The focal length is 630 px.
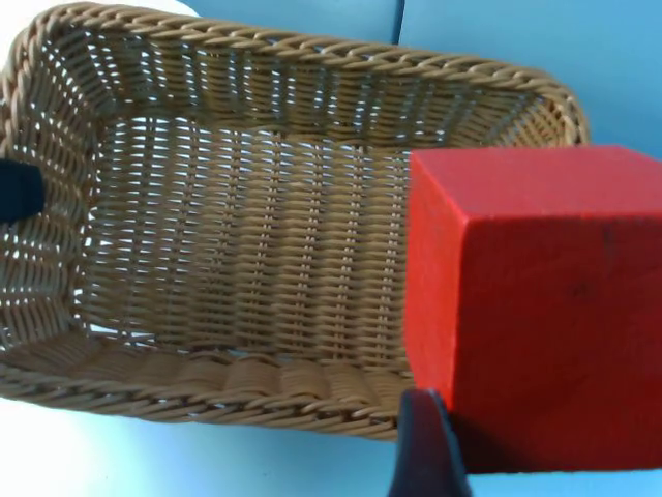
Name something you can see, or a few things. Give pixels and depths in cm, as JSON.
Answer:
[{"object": "red cube", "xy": [547, 300], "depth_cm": 10.4}, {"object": "open basket", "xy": [310, 61], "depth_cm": 32.8}]

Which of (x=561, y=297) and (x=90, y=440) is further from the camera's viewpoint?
(x=90, y=440)

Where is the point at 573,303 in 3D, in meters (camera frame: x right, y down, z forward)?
(0.040, 0.006, 0.104)

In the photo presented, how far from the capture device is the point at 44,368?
297 mm

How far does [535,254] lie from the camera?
0.336ft

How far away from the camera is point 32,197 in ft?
0.968

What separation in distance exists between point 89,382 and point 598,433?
9.11 inches

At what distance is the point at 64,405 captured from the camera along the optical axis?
0.914 feet

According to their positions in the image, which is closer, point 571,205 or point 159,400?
point 571,205

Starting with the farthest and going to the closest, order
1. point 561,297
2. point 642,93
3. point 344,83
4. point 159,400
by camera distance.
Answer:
point 642,93 → point 344,83 → point 159,400 → point 561,297

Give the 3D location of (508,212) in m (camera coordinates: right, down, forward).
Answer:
(0.029, -0.009, 0.102)

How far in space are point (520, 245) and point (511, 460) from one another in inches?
1.55

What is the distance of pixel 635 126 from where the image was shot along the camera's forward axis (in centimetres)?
44.7

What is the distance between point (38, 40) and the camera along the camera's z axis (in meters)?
0.307

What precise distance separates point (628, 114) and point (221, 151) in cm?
28.1

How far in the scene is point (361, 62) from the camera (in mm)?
327

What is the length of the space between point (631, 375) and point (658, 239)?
0.024 metres

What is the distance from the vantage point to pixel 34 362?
0.298 m
